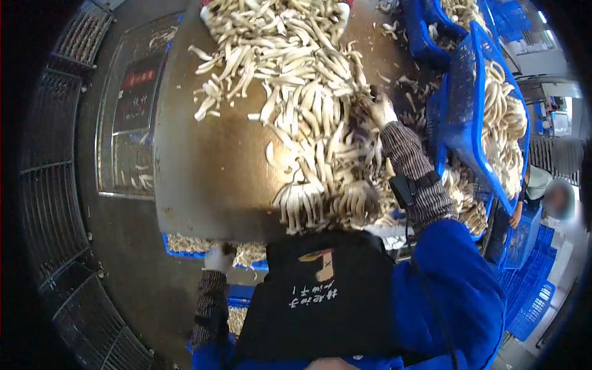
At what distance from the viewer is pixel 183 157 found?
0.484m

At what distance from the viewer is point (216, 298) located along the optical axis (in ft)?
1.246

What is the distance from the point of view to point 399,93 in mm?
565

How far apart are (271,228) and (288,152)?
0.230 meters

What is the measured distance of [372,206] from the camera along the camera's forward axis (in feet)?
1.802

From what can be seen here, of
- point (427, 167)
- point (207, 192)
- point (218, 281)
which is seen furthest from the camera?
point (207, 192)

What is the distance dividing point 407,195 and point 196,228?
0.602 metres

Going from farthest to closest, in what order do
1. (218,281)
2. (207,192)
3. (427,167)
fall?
(207,192) > (218,281) > (427,167)

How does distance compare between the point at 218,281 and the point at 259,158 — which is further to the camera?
the point at 259,158

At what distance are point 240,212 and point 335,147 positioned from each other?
34.1cm

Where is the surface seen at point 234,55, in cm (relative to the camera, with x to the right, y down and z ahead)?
(-21.3, -38.1, 43.3)

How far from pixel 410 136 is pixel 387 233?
0.764 metres

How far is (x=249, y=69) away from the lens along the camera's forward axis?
0.456 meters

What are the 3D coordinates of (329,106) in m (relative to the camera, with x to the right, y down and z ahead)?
(0.064, -0.221, 0.500)

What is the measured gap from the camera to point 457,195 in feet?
1.694

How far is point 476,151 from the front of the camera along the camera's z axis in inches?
10.35

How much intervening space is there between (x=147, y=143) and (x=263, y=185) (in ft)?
2.284

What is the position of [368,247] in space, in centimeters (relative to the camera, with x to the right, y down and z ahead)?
(16.9, 17.0, 47.7)

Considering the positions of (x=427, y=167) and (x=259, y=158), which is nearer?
(x=427, y=167)

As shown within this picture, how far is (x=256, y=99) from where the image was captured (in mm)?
493

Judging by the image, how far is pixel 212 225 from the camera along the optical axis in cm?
53.6

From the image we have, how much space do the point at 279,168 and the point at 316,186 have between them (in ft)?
0.387

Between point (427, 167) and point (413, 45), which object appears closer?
point (427, 167)
